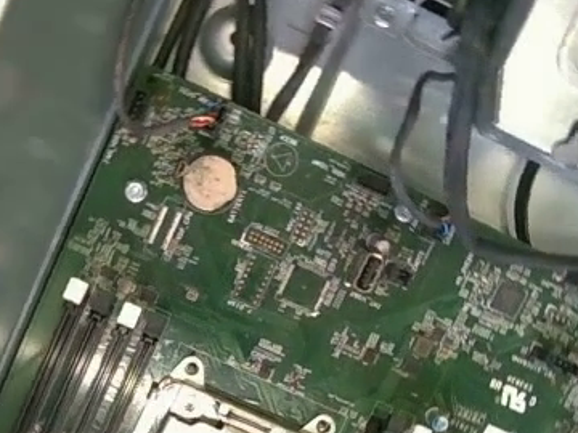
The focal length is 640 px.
How far does the camera sit from the spot at 230,273, in mm? Tell me briefly. -> About 242 mm.
the depth at the spot at 389,279, in mm? Tell me briefly. -> 248 mm.
If I'm looking through this camera, how far away is the round coin battery near 206,182, in mm? Tell me briefly. -> The camera is 234 mm from the round coin battery near 206,182.
How far does the camera sit from the spot at 159,172, in mm? Tell me briefly. -> About 238 mm from the camera.
Is the spot at 540,103 more in the foreground than the spot at 362,92? -> Yes
